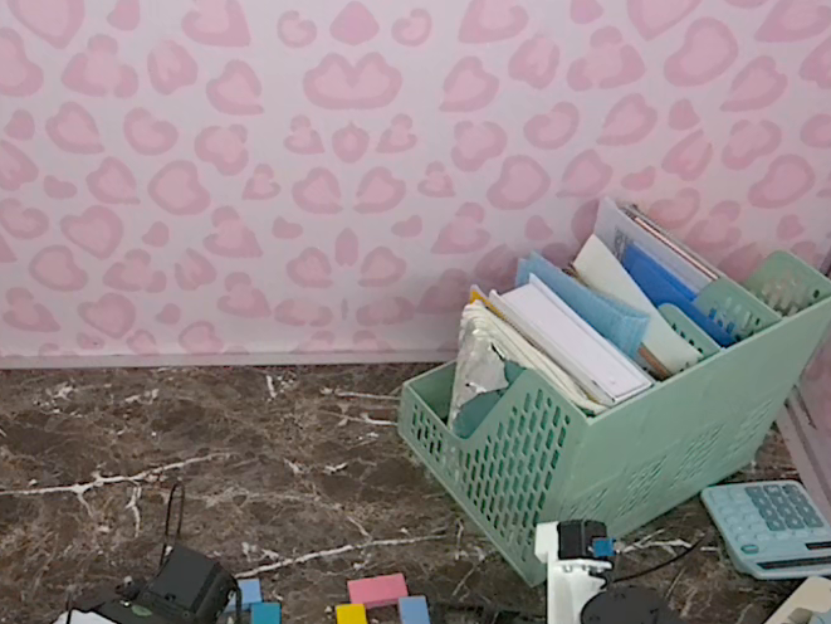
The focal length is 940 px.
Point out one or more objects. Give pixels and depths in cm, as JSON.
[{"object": "yellow block", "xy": [352, 618], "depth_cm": 98.6}, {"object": "white papers stack", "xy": [581, 356], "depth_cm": 86.2}, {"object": "blue folder", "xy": [660, 281], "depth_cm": 99.7}, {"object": "grey calculator", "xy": [777, 534], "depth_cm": 103.1}]
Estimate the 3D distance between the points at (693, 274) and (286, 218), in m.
0.46
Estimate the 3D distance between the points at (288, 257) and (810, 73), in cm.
59.6
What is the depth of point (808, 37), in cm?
95.0
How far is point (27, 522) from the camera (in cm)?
108.7
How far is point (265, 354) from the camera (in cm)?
124.3
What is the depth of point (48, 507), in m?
1.09
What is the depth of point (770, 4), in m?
0.93
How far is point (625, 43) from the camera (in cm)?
96.5
